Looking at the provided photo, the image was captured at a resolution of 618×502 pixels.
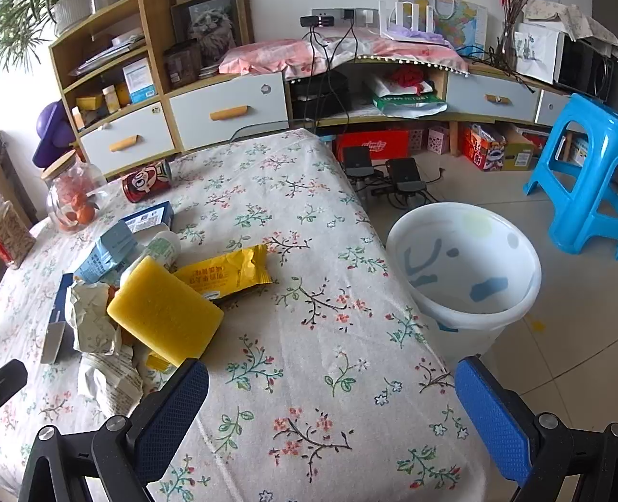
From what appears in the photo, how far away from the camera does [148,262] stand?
0.217 metres

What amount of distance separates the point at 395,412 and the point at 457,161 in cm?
114.1

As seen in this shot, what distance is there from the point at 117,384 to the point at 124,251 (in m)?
0.139

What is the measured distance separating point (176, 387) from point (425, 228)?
1.175 ft

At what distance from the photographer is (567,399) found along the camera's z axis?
373mm

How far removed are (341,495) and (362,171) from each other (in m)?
0.814

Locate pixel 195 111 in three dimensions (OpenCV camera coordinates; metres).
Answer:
(-0.366, -0.447, 0.818)

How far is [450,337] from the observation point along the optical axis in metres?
0.263

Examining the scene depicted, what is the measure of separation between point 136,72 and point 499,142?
4.340 ft

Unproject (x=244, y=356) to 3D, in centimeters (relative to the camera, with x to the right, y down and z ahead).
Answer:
(-5.3, 8.4, 22.5)

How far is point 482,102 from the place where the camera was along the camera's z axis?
0.872m

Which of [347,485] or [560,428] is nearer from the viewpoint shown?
[560,428]

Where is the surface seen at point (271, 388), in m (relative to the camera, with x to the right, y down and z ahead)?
(-0.030, 0.102, 0.202)

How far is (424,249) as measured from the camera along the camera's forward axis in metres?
0.398

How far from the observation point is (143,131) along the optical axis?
32.67 inches

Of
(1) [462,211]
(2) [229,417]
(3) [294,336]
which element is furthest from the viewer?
(1) [462,211]

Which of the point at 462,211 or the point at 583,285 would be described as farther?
the point at 583,285

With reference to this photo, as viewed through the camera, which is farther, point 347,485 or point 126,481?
point 347,485

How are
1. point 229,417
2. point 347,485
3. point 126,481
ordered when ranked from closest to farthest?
point 126,481
point 347,485
point 229,417

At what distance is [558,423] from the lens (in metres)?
0.049

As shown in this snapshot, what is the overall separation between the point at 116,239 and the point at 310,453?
0.892ft

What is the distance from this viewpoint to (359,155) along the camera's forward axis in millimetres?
870

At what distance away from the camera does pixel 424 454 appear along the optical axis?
5.86 inches
